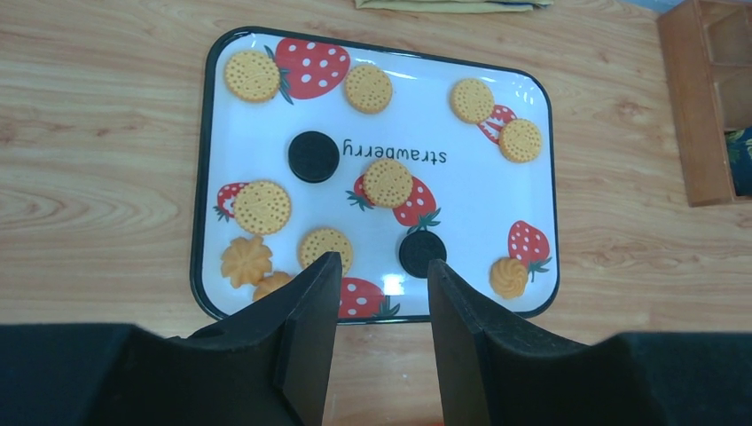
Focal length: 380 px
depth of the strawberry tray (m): 0.399
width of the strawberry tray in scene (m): 0.361
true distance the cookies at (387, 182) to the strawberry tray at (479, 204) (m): 0.103
